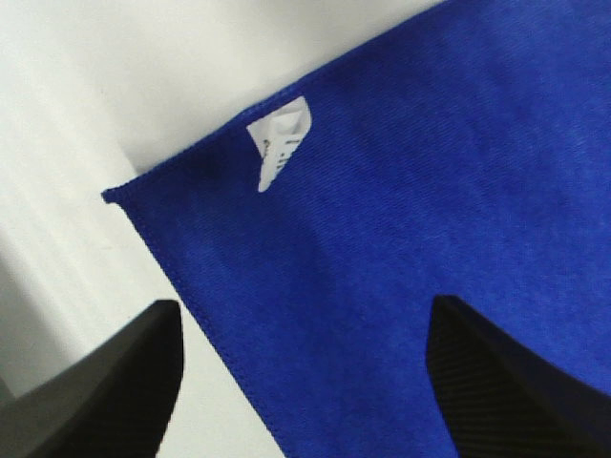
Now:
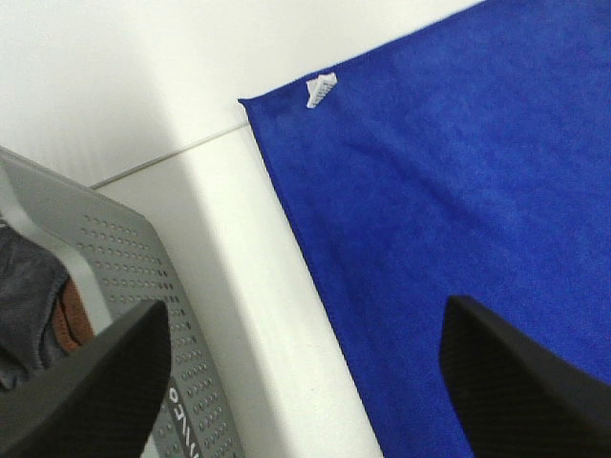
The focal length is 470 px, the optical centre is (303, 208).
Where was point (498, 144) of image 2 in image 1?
out of view
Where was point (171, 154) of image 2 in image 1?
out of view
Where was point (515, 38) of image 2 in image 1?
out of view
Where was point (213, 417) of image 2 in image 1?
out of view
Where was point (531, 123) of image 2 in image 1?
out of view
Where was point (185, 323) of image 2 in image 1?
out of view
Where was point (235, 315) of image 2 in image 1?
out of view
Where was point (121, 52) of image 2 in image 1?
out of view
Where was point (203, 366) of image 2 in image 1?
out of view
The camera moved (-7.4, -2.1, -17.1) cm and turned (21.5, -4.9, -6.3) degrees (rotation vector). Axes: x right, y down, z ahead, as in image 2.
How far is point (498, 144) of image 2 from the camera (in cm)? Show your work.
Match in image 1: out of view, so can't triangulate
Estimated depth ≈ 36.6 cm
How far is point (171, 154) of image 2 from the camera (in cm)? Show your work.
Match in image 1: out of view, so can't triangulate
Estimated depth ≈ 39.8 cm
